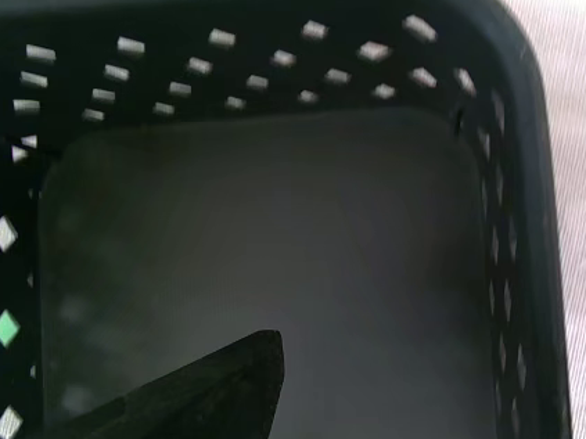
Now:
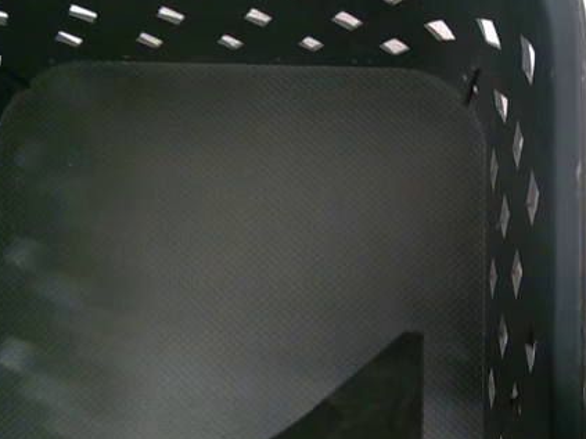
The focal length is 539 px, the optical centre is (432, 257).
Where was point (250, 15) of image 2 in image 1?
[250, 82]
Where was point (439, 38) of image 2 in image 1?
[422, 85]
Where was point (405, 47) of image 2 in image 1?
[393, 91]
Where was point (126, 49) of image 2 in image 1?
[144, 117]
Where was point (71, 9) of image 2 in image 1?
[93, 92]
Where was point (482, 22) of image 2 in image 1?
[459, 71]
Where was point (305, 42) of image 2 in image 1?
[302, 95]
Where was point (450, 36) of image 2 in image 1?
[432, 82]
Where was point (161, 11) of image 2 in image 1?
[171, 87]
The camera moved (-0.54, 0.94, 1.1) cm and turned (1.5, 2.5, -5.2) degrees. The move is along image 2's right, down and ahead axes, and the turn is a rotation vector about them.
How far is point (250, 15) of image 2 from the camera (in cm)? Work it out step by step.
Match in image 1: (250, 82)
Lens distortion: small
Corrected for the turn = (250, 82) rotated by (-1.5, -2.5, 5.2) degrees = (241, 78)
Parallax in y = 78 - 15 = 63 px
Pixels from centre = 78 - 257 = -179 px
Depth = (focal length * move down - pixels from centre * move ahead) / parallax = (539 * 0.94 - (-179) * 1.1) / 63 = (506.66 - (-196.9)) / 63 = 703.56 / 63 = 11.2 cm
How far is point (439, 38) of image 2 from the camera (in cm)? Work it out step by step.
Match in image 1: (422, 85)
Lens distortion: small
Corrected for the turn = (422, 85) rotated by (-1.5, -2.5, 5.2) degrees = (414, 99)
Parallax in y = 99 - 38 = 61 px
Pixels from centre = 99 - 257 = -158 px
Depth = (focal length * move down - pixels from centre * move ahead) / parallax = (539 * 0.94 - (-158) * 1.1) / 61 = (506.66 - (-173.8)) / 61 = 680.46 / 61 = 11.2 cm
